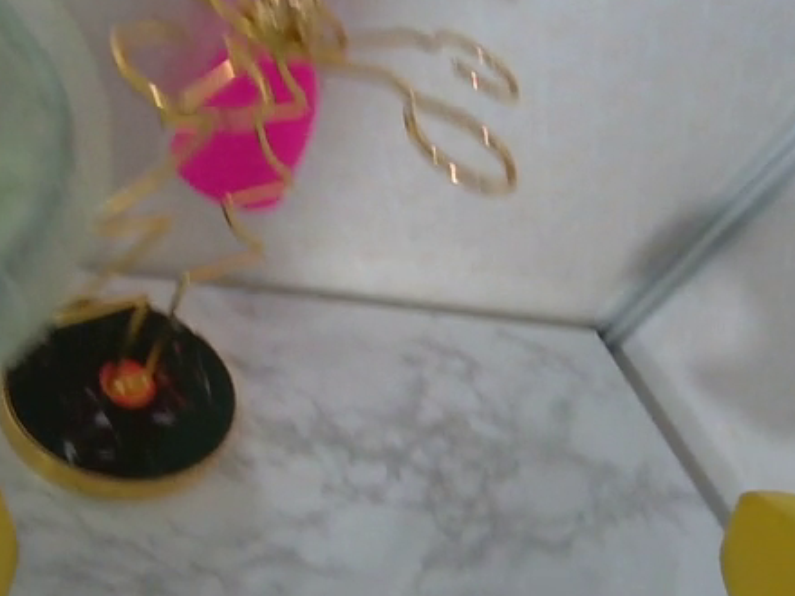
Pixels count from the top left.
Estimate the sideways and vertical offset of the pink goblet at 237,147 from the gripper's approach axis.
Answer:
left: 8.2 cm, down: 5.4 cm
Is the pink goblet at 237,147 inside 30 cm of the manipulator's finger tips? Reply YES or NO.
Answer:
NO
